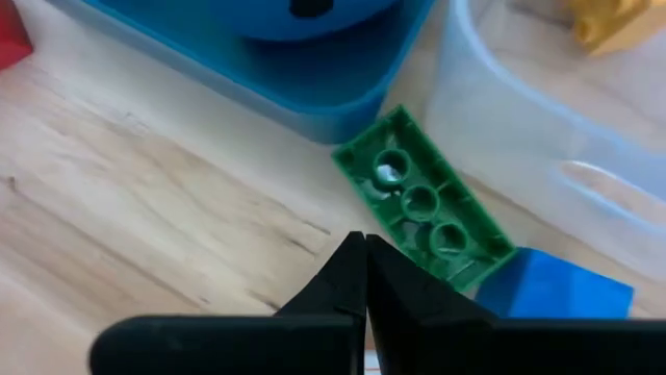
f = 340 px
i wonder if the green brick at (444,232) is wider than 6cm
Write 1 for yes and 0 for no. 0
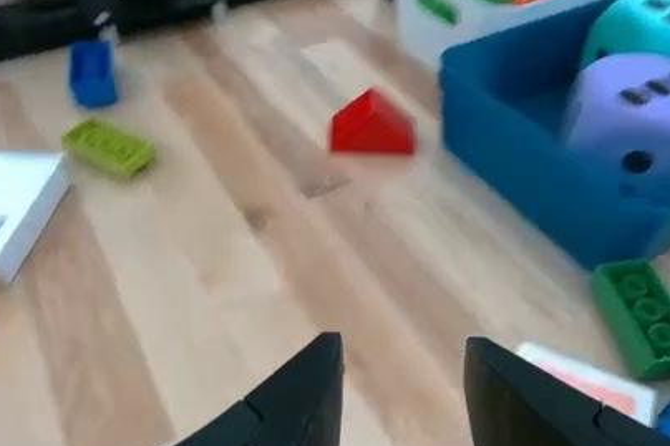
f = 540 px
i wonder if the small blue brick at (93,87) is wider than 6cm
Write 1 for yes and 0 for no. 0
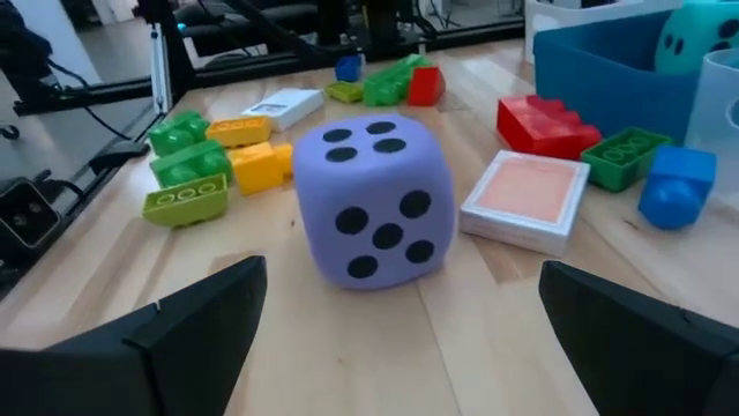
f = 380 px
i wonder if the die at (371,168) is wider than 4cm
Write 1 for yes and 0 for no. 1
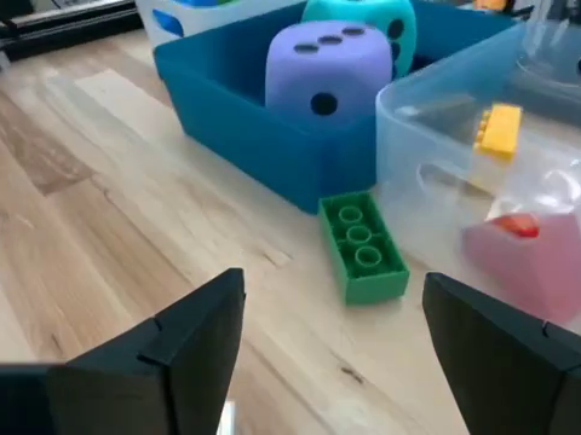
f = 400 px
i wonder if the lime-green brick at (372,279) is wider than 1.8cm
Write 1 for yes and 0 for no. 1
